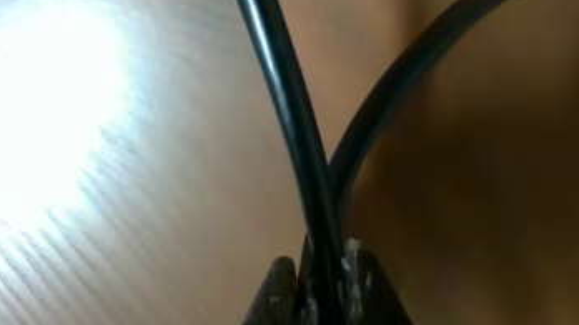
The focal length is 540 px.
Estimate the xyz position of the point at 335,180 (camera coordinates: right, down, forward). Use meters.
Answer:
(0.009, 0.003, 0.102)

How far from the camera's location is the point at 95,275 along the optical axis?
0.121 meters

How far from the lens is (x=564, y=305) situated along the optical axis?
11.6cm

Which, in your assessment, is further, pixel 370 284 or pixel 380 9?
pixel 380 9

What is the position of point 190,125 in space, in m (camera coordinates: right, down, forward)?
(-0.019, -0.007, 0.107)

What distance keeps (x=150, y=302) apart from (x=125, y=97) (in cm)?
4.6

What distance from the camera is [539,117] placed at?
0.102m

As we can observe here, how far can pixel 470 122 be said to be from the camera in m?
0.103

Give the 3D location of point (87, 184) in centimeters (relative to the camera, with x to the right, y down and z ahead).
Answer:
(-4.1, 0.4, 11.3)

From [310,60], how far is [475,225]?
0.048 meters

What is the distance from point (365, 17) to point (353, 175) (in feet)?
0.097

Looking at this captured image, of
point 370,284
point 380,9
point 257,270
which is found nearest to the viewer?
point 370,284

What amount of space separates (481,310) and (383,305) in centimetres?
5.8

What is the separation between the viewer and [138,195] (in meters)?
0.113

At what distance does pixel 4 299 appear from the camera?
0.409 ft

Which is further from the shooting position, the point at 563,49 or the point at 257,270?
the point at 257,270

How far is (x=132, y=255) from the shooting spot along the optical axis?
118mm

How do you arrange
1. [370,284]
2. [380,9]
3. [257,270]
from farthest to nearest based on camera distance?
[257,270] → [380,9] → [370,284]

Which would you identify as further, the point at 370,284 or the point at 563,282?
the point at 563,282

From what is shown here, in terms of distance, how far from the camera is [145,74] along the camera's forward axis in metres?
0.103

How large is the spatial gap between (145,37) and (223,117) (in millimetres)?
21

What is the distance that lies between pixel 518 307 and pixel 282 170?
5.9 cm

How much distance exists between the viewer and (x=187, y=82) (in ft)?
0.339
